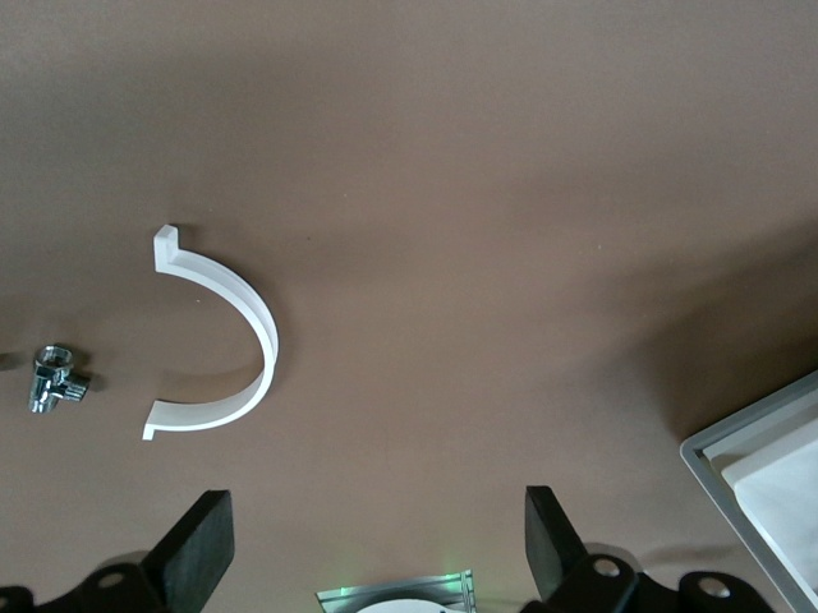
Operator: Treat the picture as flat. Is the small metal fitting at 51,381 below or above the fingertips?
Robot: In the picture, the small metal fitting at 51,381 is above the fingertips.
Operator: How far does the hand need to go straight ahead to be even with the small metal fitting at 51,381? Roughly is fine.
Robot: 9in more.
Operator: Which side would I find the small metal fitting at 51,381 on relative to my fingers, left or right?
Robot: Hmm, left.
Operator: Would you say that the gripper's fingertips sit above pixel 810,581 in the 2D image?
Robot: Yes.
